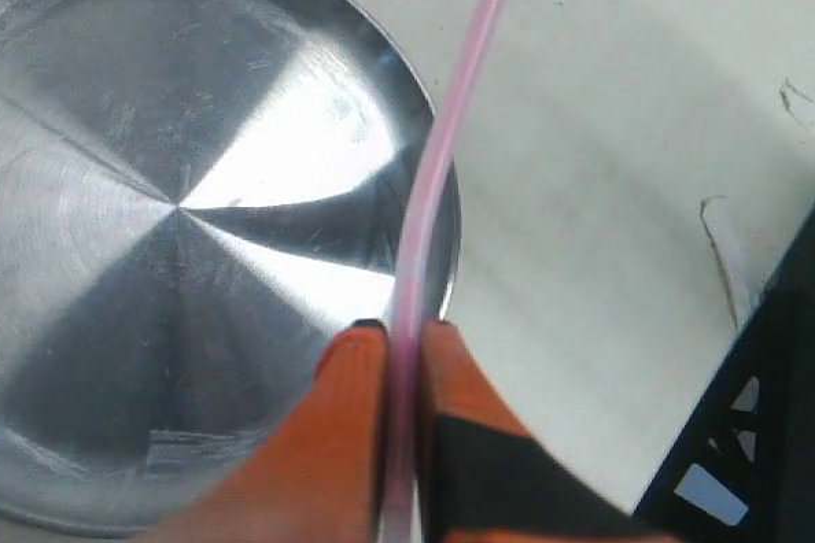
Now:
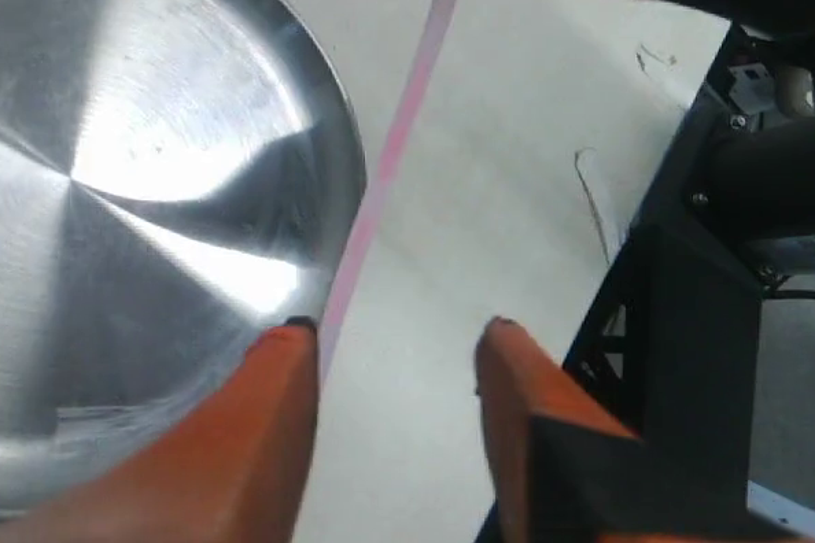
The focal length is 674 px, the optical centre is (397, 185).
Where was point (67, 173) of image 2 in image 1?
[174, 201]
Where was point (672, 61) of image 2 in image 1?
out of view
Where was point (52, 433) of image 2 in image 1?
[144, 456]
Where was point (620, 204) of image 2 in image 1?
[754, 263]
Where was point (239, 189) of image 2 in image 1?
[335, 223]
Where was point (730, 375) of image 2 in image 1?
out of view
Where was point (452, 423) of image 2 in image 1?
hidden
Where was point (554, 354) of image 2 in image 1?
[670, 422]
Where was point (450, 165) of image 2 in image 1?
[558, 206]
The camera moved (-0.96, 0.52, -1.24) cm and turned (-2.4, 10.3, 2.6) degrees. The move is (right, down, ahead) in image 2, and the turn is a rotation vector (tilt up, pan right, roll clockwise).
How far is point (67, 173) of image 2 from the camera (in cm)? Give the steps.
Match in image 1: (174, 201)
Lens distortion: small
With the camera's turn undone = (174, 201) rotated by (2.4, -10.3, -2.6) degrees = (30, 187)
Disparity in x = 30 − 67 = -37 px
Pixels from centre = 30 − 397 = -367 px
Depth = (focal length × move right − pixels from centre × move ahead) / disparity = (674 × (-0.96) − (-367) × (-1.24)) / (-37) = (-647.04 − 455.08) / (-37) = -1102.12 / (-37) = 29.8 cm
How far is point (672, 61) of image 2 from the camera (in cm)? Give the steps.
Match in image 1: out of view, so can't triangulate
Estimated depth ≈ 46.8 cm
